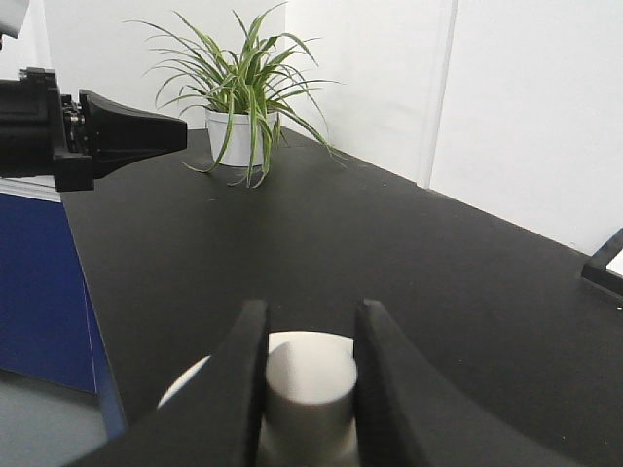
The camera sees the round knob at x=309, y=389 at a depth of 4.5 inches.
Of the point at x=63, y=122 and the point at x=243, y=293, the camera is farther from the point at x=243, y=293.
The round knob at x=309, y=389 and the point at x=607, y=189 are 32.4 inches apart.
